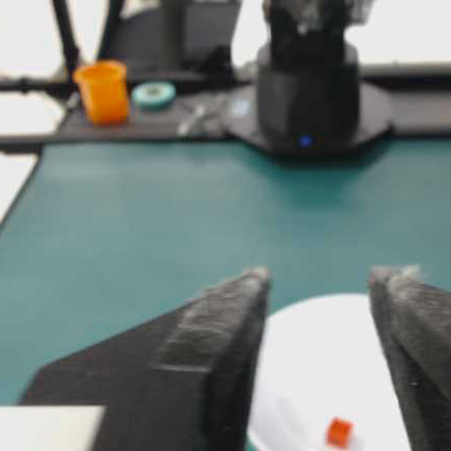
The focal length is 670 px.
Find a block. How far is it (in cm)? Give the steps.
Position in the image: (338, 433)
Edge pixels: (335, 447), (343, 419)
Size in the image = √((343 − 335)² + (447 − 419)²) = 29 px
Physical size ≈ 1.9 cm
Distance = focal length × physical size ÷ size in the image = 670 × 1.9 ÷ 29 = 43.9 cm
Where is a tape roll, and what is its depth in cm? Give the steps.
Position in the image: (153, 93)
Edge pixels: (131, 98), (175, 95)
Size in the image = √((175 − 131)² + (98 − 95)²) = 44 px
Physical size ≈ 5.8 cm
Distance = focal length × physical size ÷ size in the image = 670 × 5.8 ÷ 44 = 88.3 cm
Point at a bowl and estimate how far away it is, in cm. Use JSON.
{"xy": [312, 352], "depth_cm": 48.1}
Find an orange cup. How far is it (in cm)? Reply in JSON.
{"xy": [100, 91], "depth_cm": 83.7}
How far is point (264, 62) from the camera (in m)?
0.75
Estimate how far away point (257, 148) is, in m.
0.78
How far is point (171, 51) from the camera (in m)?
1.54
